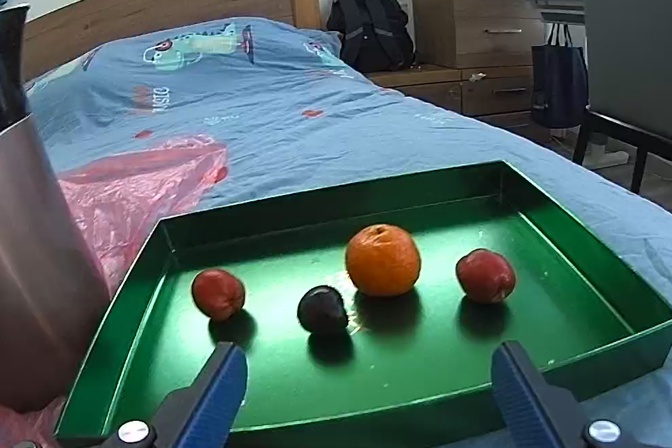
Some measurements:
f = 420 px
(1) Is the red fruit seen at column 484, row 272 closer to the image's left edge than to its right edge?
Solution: no
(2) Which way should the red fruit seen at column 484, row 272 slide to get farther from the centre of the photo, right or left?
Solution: right
